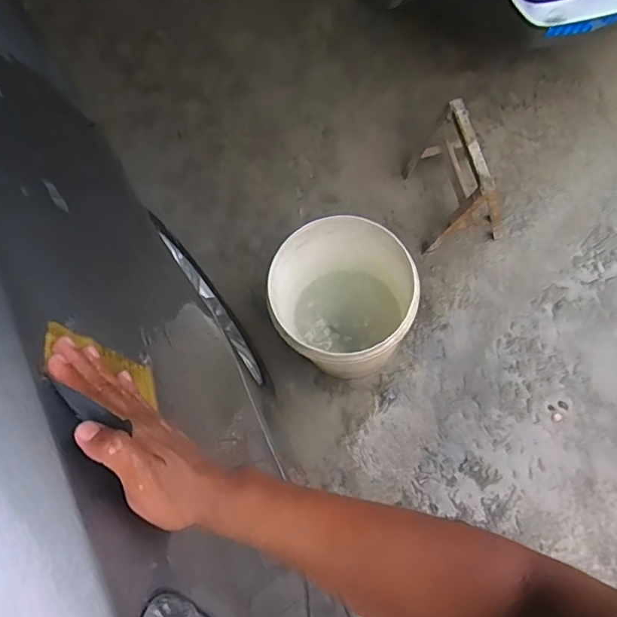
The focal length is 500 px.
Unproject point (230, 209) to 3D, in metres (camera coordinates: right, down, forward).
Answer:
(-0.232, -0.295, 1.524)

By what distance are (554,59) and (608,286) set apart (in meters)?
0.728

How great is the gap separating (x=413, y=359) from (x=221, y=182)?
2.546 feet

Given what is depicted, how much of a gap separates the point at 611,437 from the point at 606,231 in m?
0.582

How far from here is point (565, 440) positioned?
4.155 feet

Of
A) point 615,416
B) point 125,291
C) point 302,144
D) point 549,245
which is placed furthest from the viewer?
point 302,144

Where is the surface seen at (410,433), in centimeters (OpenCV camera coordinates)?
(26.9, 32.7, 130.3)

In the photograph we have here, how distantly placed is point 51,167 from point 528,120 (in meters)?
1.391

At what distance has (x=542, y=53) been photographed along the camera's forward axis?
1519mm

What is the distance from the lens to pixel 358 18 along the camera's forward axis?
5.583ft

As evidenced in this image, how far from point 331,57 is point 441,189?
0.707m

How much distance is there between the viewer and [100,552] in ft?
1.113

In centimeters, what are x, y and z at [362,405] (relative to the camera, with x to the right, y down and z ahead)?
(14.4, 25.6, 132.1)

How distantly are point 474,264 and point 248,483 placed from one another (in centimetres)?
116.8

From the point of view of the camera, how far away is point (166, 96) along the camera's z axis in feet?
5.426

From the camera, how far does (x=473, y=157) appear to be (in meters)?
1.160

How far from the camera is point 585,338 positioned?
1343mm

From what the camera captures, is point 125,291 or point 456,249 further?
point 456,249

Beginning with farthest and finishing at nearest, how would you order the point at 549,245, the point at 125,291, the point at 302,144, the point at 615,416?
the point at 302,144, the point at 549,245, the point at 615,416, the point at 125,291

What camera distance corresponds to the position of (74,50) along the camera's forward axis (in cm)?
171.4

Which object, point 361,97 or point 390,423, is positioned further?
point 361,97

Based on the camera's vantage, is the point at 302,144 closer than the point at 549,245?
No

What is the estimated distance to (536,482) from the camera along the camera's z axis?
124.8 centimetres
